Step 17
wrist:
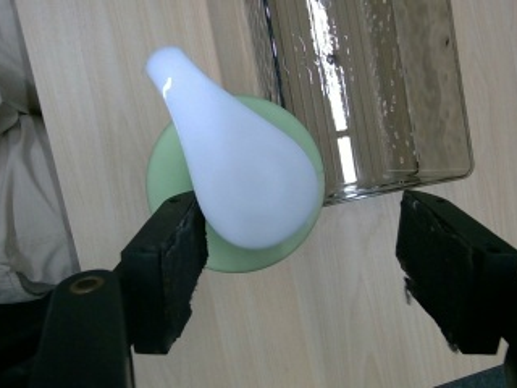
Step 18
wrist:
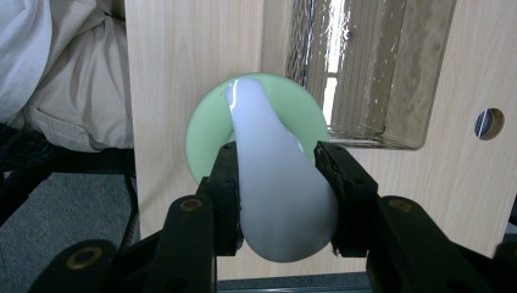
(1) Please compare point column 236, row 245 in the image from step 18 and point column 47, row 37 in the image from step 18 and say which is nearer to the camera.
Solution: point column 236, row 245 in the image from step 18
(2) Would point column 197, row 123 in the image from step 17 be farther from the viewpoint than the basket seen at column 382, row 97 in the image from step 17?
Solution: no
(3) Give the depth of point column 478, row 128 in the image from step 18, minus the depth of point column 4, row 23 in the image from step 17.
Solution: 0.059 m
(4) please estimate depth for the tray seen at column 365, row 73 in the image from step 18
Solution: 0.353 m
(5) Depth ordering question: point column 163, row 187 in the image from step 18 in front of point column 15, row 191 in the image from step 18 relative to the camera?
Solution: yes
